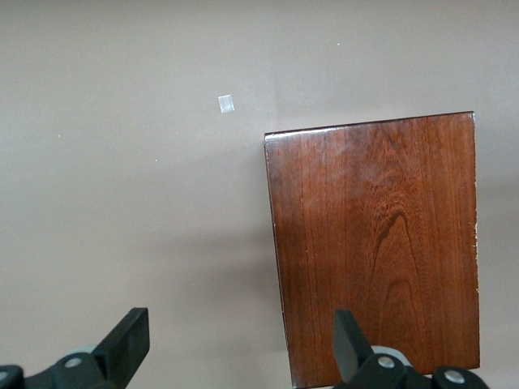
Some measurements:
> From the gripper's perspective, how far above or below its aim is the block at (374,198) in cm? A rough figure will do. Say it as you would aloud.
Up: four centimetres
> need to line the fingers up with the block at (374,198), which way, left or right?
Right
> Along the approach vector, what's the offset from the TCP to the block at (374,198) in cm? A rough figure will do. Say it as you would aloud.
Twenty-three centimetres
